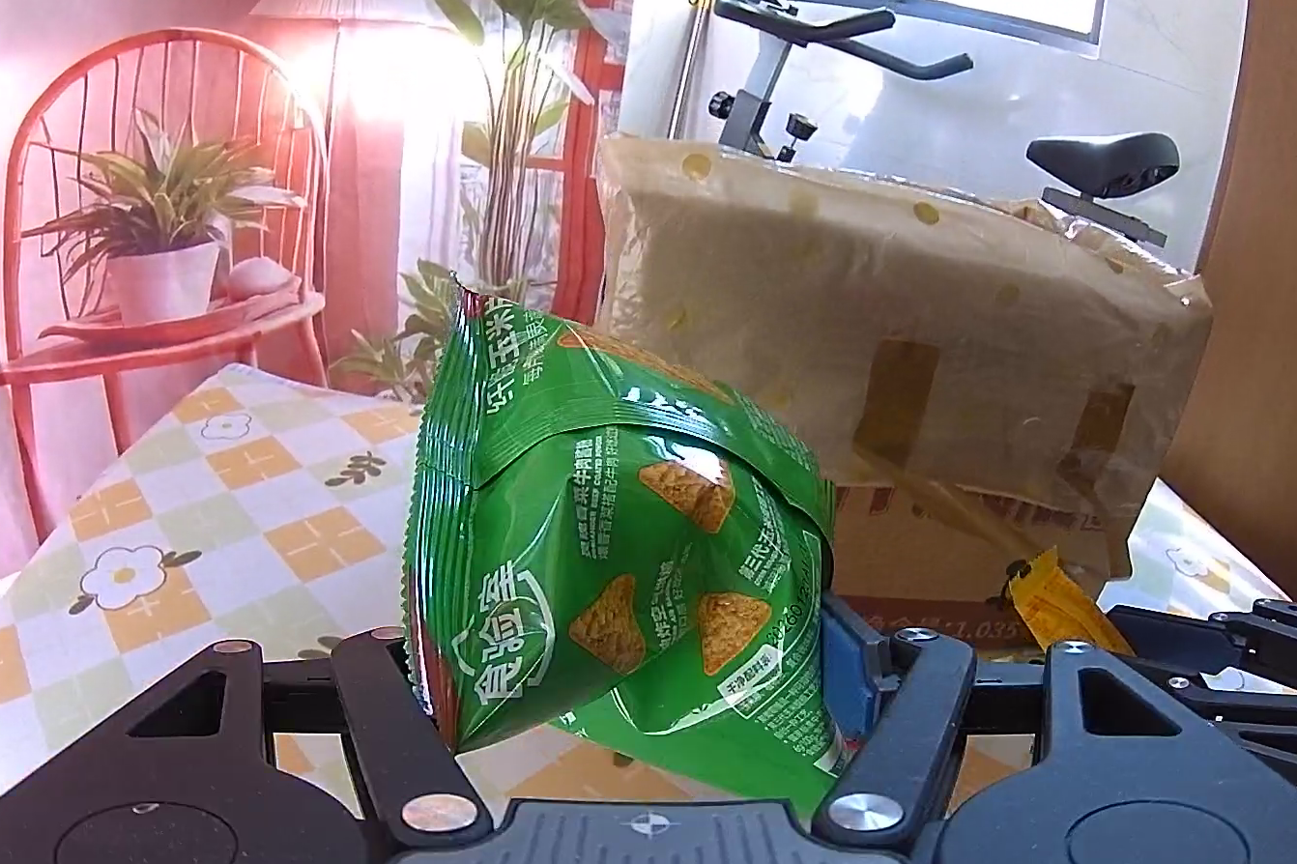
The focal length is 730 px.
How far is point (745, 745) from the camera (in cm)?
11.6
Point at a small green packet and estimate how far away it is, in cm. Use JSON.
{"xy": [609, 510], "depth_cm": 11.1}
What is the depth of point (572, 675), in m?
0.109
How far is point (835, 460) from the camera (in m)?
0.299
